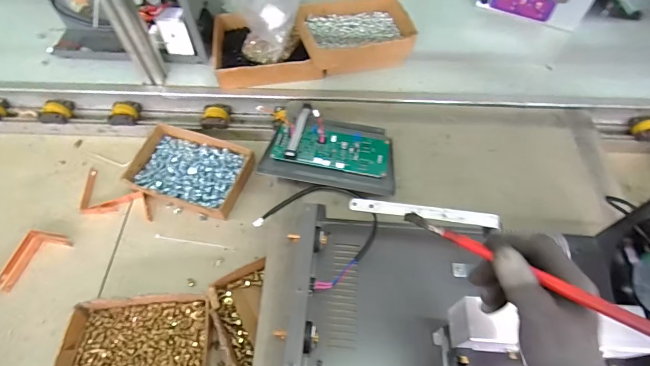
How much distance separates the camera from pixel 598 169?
0.668 meters

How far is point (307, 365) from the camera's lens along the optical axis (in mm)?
508

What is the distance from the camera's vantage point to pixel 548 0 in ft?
2.794

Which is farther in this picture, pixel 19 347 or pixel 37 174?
pixel 37 174

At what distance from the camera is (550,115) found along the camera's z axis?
73.3 centimetres

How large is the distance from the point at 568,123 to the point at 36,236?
1031 mm

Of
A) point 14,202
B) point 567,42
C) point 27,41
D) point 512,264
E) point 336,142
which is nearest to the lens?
point 512,264

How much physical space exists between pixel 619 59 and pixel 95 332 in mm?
1214

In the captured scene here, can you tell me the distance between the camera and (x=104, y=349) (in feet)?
1.912

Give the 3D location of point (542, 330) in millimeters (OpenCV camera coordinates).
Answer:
(153, 104, 263)

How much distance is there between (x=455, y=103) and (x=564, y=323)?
577 millimetres

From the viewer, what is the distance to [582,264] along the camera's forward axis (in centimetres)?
60.1

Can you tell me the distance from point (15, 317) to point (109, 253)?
6.70 inches

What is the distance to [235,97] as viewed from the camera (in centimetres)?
80.5

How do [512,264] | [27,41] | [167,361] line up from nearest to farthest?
[512,264] < [167,361] < [27,41]

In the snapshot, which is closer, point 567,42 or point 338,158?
point 338,158

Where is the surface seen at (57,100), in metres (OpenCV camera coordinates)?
(-0.574, -0.176, 0.801)

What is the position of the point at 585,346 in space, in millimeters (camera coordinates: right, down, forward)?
(179, 112, 256)

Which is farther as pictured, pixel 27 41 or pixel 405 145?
pixel 27 41

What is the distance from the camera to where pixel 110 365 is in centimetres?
57.1

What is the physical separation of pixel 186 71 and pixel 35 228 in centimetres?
42.9

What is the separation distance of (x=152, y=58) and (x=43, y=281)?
455 millimetres

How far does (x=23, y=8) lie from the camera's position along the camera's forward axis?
99.4 cm
